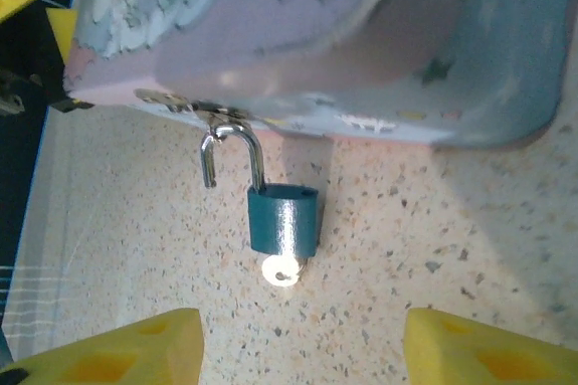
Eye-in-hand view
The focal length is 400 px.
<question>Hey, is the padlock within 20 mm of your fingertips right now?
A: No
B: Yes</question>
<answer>A</answer>
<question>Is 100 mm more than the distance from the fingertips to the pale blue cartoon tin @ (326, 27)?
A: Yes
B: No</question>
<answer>A</answer>
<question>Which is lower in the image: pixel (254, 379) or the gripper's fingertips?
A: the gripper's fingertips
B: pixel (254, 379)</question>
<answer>B</answer>
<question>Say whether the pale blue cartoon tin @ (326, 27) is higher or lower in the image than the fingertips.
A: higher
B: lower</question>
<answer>A</answer>
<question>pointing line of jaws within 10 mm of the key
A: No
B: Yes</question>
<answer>A</answer>
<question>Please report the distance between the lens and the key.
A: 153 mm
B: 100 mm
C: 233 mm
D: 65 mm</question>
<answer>A</answer>
